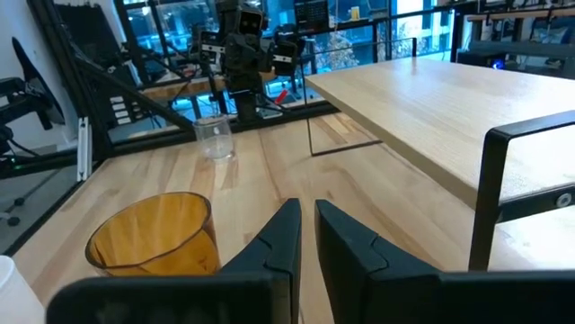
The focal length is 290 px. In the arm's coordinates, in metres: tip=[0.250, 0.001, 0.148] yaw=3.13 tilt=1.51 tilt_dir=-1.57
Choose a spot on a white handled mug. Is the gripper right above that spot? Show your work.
White handled mug: at (21, 306)
Spot straight below the gripper: below the image
Offset right in the image ≈ -0.241 m
Offset up in the image ≈ 0.071 m
Image right, in the arm's axes = (cos(yaw), sin(yaw)) = (cos(3.13), sin(3.13)) = (-1.000, 0.012)
Image up, in the arm's axes = (-sin(yaw), cos(yaw)) = (-0.012, -1.000)
Move = offset right × image right + offset up × image up = -0.241 × (-1.000, 0.012) + 0.071 × (-0.012, -1.000) = (0.240, -0.074) m
Goal = tip + move = (0.250, 0.001) + (0.240, -0.074) = (0.490, -0.073) m
Distance to move = √(0.240² + (-0.074)²) = 0.251 m
Lined up (within 0.02 m)? 0.251 ≥ 0.02, so no
